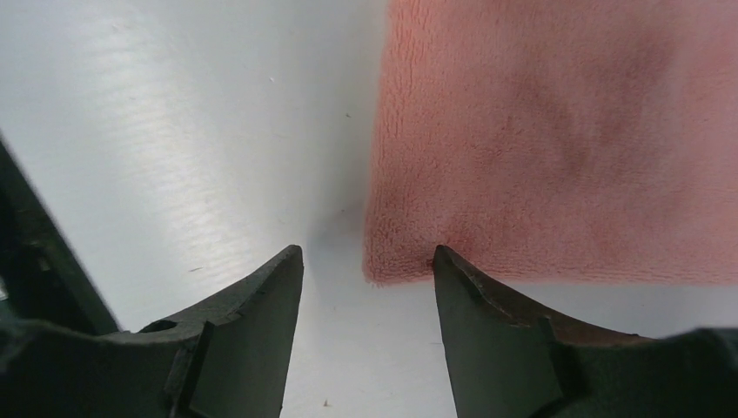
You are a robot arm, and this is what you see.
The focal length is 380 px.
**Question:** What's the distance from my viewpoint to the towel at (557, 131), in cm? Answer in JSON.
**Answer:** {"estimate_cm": 15.2}

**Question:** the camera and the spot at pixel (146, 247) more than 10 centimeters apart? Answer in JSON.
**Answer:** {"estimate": true}

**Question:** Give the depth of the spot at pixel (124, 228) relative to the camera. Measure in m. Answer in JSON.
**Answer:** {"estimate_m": 0.152}

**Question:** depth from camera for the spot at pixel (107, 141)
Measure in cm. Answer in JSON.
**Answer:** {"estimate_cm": 14.1}

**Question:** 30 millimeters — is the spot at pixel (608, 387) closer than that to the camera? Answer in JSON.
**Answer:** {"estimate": false}

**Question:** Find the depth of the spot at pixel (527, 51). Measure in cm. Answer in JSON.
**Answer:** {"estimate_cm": 14.3}

